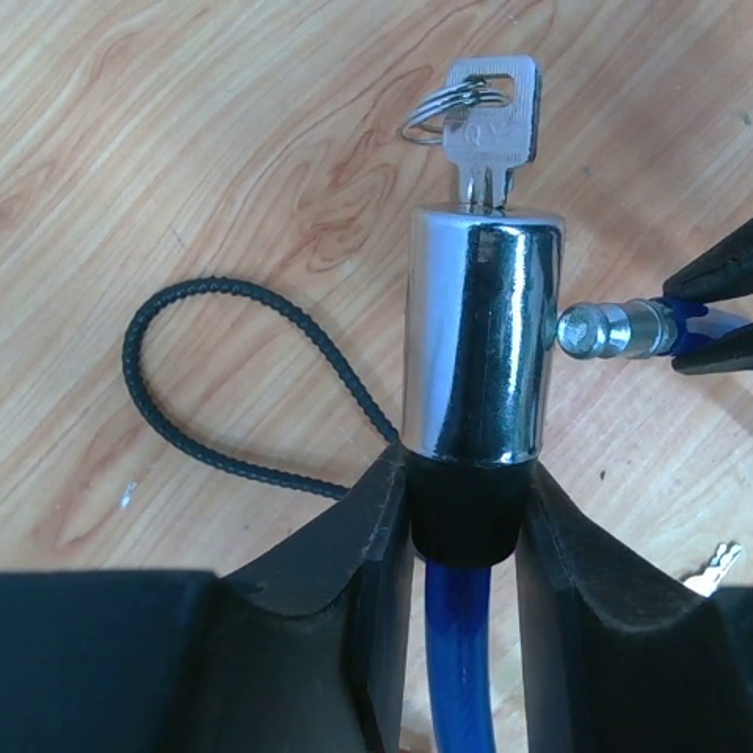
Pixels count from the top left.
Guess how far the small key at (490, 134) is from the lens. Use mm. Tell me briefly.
The small key at (490, 134) sits about 105 millimeters away.

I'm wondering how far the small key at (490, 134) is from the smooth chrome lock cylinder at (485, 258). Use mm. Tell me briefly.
approx 21 millimeters

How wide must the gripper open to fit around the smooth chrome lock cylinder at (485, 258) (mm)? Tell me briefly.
I'd put it at 23 millimeters.

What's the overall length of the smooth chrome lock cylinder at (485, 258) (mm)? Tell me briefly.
39 millimeters.

